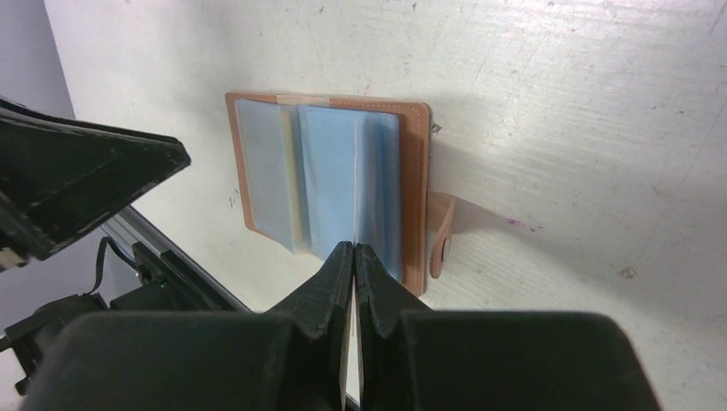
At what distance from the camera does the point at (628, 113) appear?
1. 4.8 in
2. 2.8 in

1

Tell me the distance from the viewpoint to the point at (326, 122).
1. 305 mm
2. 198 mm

2

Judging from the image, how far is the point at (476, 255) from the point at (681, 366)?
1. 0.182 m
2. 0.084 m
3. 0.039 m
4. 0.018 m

2

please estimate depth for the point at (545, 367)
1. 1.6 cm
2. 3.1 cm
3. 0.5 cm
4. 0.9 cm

2

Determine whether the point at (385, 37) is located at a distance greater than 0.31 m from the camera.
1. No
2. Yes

1

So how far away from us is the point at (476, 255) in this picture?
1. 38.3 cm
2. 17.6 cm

2

